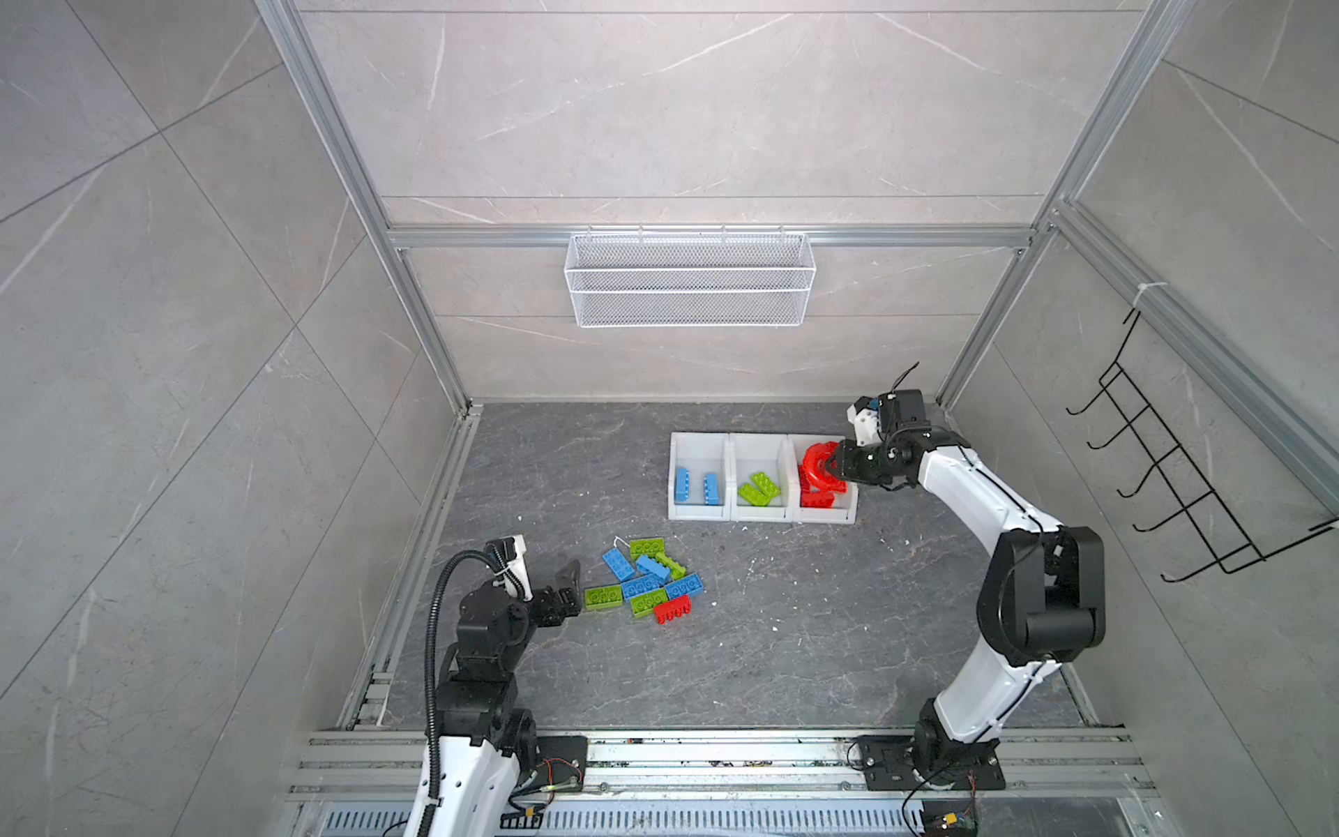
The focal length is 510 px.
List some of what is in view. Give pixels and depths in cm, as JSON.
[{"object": "blue lego brick right low", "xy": [712, 489], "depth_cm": 103.1}, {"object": "blue lego brick right upright", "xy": [683, 476], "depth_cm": 105.1}, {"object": "black wire hook rack", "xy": [1165, 456], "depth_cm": 68.9}]
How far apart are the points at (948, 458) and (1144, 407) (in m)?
0.348
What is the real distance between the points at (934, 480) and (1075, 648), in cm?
22.4
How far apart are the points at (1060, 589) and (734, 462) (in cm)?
58.5
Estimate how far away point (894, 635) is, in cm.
87.8
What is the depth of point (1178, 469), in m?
0.706
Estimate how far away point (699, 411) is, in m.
1.223
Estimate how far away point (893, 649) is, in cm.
86.8
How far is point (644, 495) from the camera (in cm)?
106.1
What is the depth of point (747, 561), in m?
0.968
